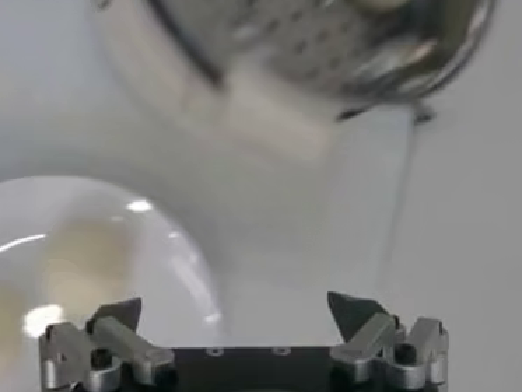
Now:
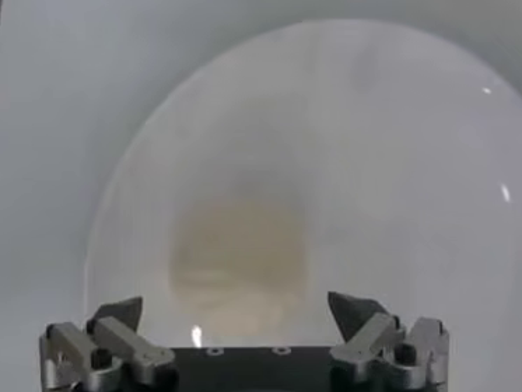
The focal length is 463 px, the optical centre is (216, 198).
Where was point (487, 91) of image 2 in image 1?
[164, 233]
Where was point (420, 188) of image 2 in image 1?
[117, 289]
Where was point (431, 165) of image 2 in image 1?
[126, 275]
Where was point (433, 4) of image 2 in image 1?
[145, 170]
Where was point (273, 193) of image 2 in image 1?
[7, 283]
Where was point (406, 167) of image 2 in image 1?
[108, 274]
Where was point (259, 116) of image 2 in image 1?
[3, 231]
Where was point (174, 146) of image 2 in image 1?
out of view
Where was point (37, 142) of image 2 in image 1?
out of view
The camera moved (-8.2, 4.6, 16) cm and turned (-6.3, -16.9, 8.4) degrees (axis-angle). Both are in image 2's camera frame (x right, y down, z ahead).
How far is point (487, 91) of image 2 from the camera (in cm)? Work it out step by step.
Same point in image 1: (164, 233)
Lens distortion: small
With the camera's turn undone = (164, 233) rotated by (6.3, 16.9, -8.4) degrees = (303, 179)
Parallax in x = 303 - 487 = -184 px
Pixels from centre = 303 - 216 = 87 px
Depth = (focal length · move right - pixels from centre · move ahead) / parallax = (463 · (-8.2) - 87 · 16) / (-184) = (-3796.6 - 1392) / (-184) = -5188.6 / (-184) = 28.2 cm
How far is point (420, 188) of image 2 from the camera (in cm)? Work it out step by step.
Same point in image 1: (117, 289)
Lens distortion: small
With the camera's turn undone = (117, 289) rotated by (6.3, 16.9, -8.4) degrees = (265, 239)
Parallax in x = 265 - 420 = -155 px
Pixels from centre = 265 - 216 = 49 px
Depth = (focal length · move right - pixels from centre · move ahead) / parallax = (463 · (-8.2) - 49 · 16) / (-155) = (-3796.6 - 784) / (-155) = -4580.6 / (-155) = 29.6 cm
